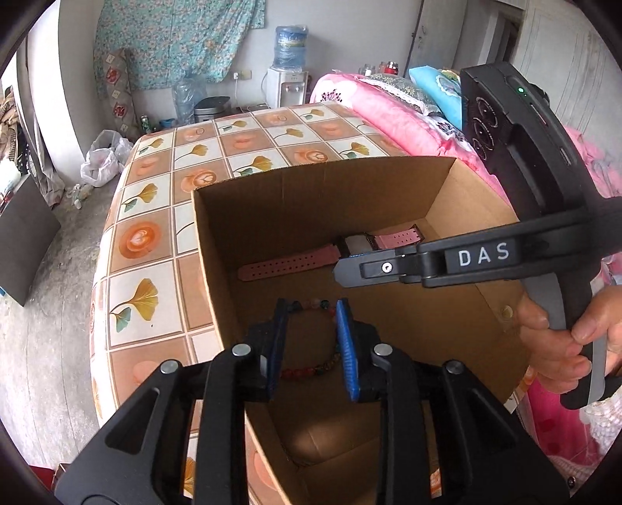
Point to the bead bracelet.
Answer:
[311,371]

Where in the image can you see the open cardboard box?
[218, 248]

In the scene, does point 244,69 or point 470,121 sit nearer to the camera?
point 470,121

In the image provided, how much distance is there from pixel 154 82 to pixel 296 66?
111.5 cm

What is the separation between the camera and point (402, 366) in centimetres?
6.7

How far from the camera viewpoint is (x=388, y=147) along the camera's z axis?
1.482 ft

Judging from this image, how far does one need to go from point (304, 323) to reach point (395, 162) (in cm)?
18.4

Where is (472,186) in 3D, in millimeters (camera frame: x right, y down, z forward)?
(194, -75, 238)

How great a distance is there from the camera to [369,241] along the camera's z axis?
0.27 metres

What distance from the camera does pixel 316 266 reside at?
0.844 feet

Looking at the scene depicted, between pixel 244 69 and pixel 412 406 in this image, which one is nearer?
pixel 412 406

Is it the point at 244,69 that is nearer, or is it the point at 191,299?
the point at 191,299

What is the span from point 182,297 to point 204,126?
0.43m

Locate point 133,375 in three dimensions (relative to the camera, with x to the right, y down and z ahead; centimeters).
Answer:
(-17.0, 12.1, 15.4)

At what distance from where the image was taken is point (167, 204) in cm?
29.5

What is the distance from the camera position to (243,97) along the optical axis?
5.435 feet

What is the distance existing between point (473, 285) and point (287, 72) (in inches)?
72.80

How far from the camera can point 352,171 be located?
21.1cm

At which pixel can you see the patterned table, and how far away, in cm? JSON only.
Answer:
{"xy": [147, 241], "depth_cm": 25.1}

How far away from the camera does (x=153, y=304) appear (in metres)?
0.20
